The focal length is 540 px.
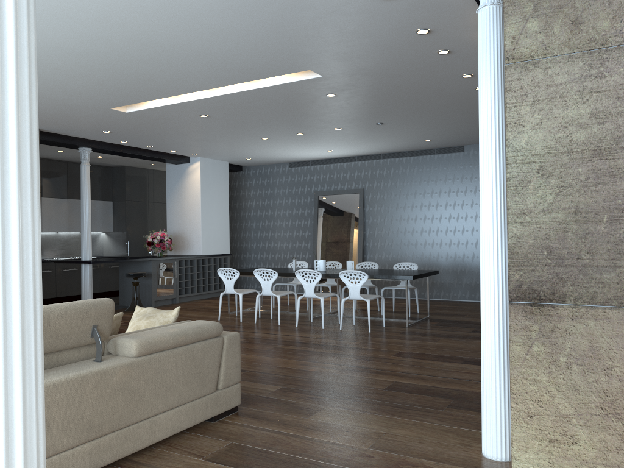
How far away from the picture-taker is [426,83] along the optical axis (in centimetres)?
608

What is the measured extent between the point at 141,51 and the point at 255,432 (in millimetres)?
3460

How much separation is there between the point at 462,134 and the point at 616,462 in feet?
25.4

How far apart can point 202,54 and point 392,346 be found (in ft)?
12.4

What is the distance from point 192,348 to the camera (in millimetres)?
3585

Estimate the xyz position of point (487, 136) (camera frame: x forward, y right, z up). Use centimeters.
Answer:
(311, 101, 56)

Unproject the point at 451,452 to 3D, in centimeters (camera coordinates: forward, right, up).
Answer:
(320, 83, -129)

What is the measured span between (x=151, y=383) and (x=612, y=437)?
95.8 inches

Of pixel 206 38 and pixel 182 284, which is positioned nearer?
pixel 206 38

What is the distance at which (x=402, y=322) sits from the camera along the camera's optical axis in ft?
26.3

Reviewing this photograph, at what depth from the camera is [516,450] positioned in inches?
89.2

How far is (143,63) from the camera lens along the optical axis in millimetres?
5230

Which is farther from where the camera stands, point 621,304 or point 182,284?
point 182,284

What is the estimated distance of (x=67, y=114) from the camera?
7334 mm

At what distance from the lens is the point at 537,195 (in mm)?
2222

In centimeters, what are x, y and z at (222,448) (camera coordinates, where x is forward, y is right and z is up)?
(332, -55, -132)

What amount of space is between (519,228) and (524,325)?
404mm

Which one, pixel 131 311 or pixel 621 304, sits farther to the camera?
pixel 131 311

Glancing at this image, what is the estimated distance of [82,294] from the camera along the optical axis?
30.7 ft

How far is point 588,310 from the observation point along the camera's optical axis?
2131 mm

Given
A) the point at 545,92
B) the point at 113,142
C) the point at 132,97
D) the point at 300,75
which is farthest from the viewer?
the point at 113,142

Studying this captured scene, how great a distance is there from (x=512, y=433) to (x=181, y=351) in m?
2.08

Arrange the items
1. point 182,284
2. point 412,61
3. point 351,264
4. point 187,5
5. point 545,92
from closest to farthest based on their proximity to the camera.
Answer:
point 545,92, point 187,5, point 412,61, point 351,264, point 182,284
